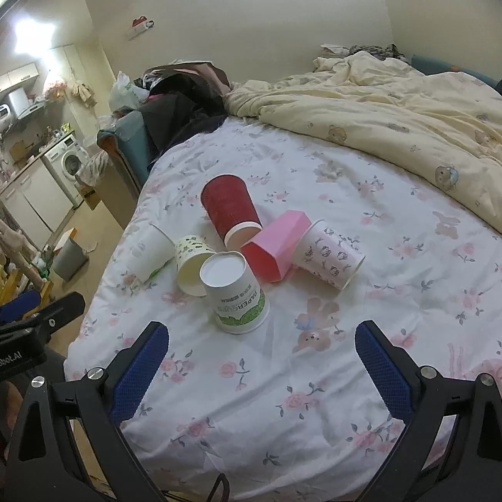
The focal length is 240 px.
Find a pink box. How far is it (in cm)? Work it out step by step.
Position in the image: (270, 250)
Endpoints: (265, 226), (291, 258)
Apparent size = √((291 - 265)² + (258 - 226)²) = 41 px
Real size ≈ 5.2 cm
Depth = focal length · real size / apparent size = 240 · 5.2 / 41 = 30.4 cm
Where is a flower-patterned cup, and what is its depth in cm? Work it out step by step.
Position in the image: (323, 253)
Endpoints: (302, 237), (353, 275)
Apparent size = √((353 - 302)² + (275 - 237)²) = 64 px
Real size ≈ 7.3 cm
Depth = focal length · real size / apparent size = 240 · 7.3 / 64 = 27.4 cm
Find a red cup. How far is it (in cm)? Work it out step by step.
Position in the image: (224, 197)
Endpoints: (211, 221), (251, 200)
Apparent size = √((251 - 211)² + (221 - 200)²) = 45 px
Real size ≈ 7.0 cm
Depth = focal length · real size / apparent size = 240 · 7.0 / 45 = 37.3 cm
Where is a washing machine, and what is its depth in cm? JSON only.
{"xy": [70, 159], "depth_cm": 198.0}
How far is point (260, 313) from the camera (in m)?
0.277
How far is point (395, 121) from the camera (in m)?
0.426
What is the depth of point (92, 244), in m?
1.443
